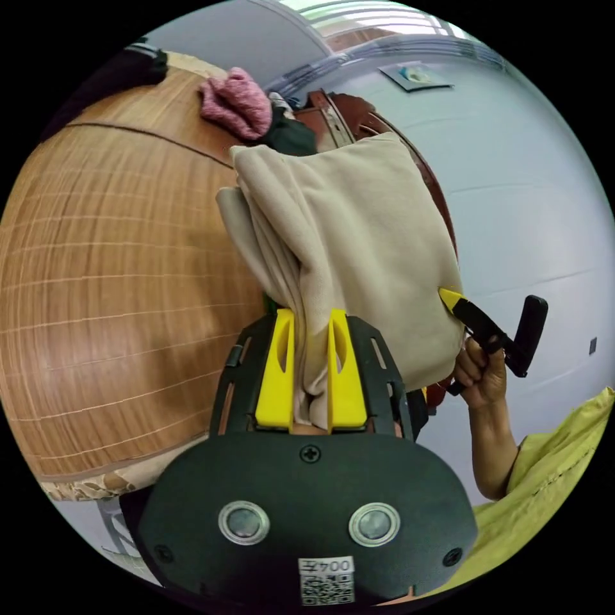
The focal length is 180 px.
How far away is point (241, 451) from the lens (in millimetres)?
45

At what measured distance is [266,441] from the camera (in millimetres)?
49

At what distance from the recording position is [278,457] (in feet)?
0.147

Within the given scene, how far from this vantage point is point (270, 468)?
4.1 cm

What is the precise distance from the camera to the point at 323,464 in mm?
43
